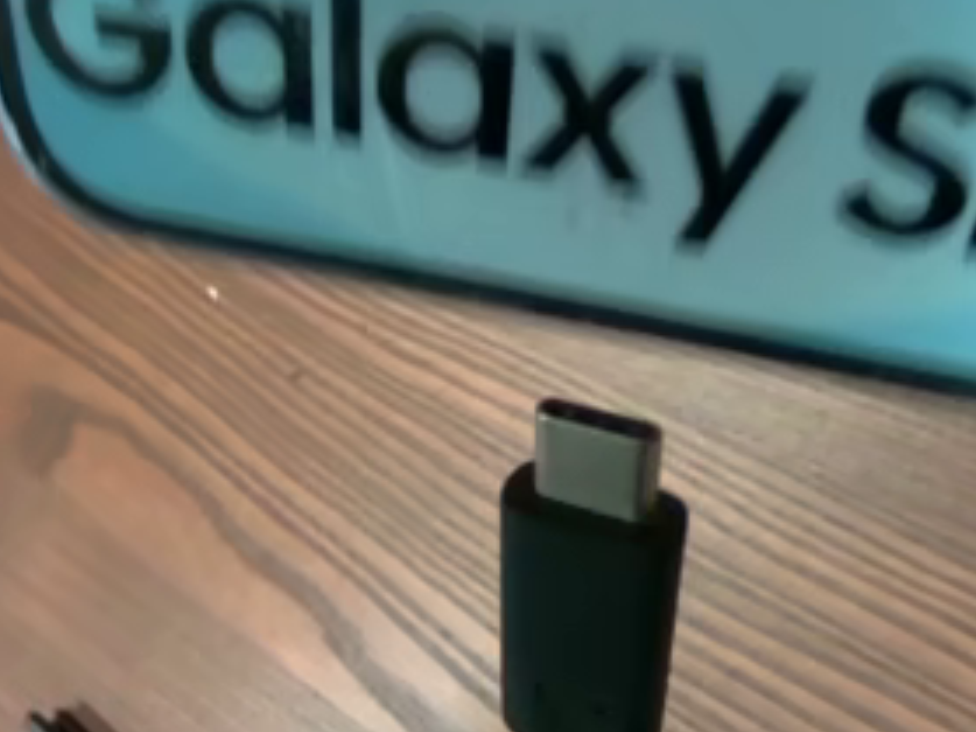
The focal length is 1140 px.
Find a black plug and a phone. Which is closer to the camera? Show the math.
Black plug: pixel (596, 520), depth ≈ 8.2 cm
Phone: pixel (844, 78), depth ≈ 5.4 cm
Compare the depths: 5.4 < 8.2
Closer to the camera: phone
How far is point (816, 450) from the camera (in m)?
0.332
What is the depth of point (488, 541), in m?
0.394
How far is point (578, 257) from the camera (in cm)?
6.1
